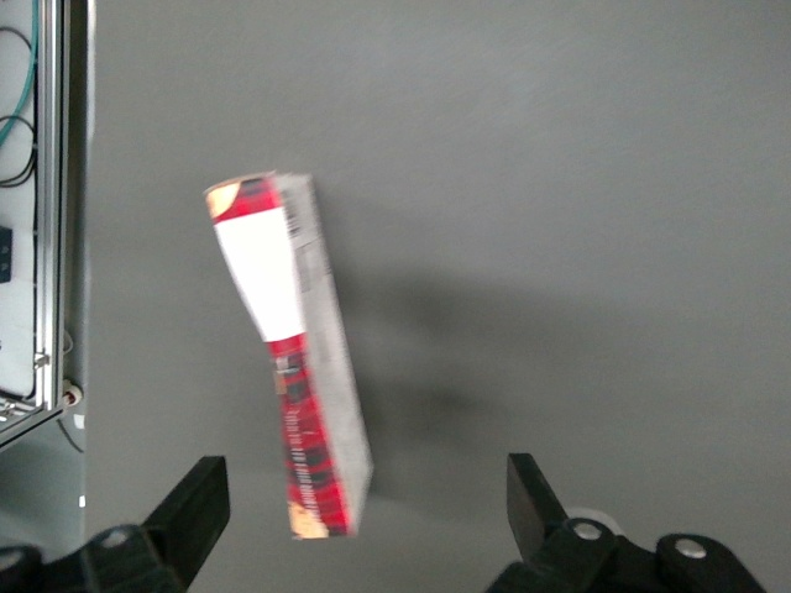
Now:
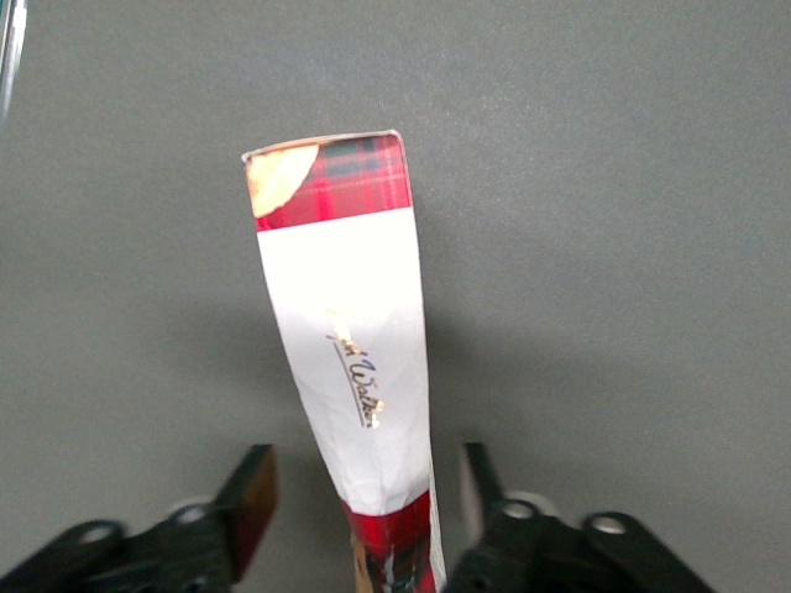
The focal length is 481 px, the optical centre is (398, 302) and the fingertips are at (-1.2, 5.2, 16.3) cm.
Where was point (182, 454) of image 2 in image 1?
[210, 343]
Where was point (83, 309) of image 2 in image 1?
[143, 262]
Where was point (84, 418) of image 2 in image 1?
[152, 326]
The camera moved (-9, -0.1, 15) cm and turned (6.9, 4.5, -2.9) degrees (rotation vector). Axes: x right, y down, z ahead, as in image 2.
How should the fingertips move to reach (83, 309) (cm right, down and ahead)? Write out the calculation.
In image 1: (143, 262)
Lens distortion: small, but there's too little parallax to triangulate reliably
Estimated depth ≈ 22.0 cm
Right of the camera ≈ -14.6 cm
Down from the camera ≈ 0.3 cm
From the fingertips = (right, down, depth) − fingertips = (-14.6, 0.3, 22.0) − (-1.2, 5.2, 16.3) = (-13.4, -4.9, 5.7) cm
Is that point where the fingertips would close? no
